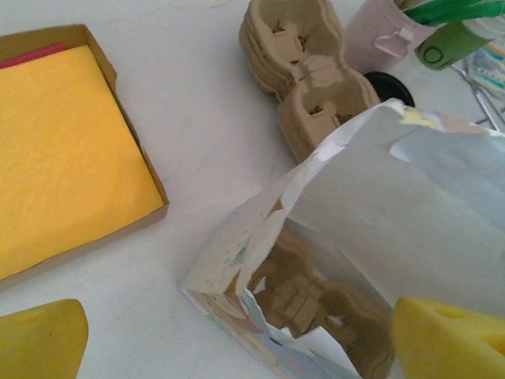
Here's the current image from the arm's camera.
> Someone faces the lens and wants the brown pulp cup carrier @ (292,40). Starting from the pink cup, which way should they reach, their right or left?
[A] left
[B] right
B
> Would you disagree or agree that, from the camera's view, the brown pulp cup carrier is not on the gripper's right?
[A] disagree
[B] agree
A
